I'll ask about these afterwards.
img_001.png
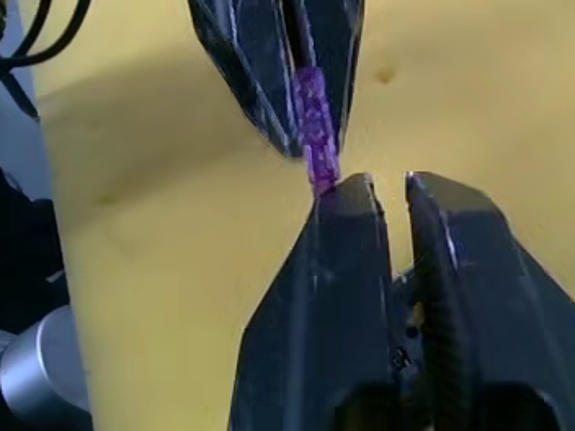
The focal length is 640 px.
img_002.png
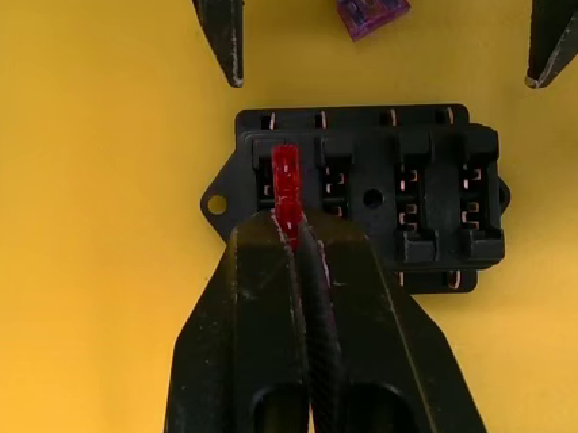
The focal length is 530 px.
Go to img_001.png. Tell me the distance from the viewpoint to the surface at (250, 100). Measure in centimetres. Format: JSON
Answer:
{"value_cm": 10.6}
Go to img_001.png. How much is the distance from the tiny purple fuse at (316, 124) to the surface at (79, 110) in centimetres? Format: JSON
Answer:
{"value_cm": 29.4}
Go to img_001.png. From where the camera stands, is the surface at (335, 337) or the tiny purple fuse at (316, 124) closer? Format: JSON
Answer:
{"value": "surface at (335, 337)"}
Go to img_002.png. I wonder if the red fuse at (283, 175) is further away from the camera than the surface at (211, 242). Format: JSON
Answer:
{"value": false}
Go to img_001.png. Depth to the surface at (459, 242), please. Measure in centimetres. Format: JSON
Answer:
{"value_cm": 7.3}
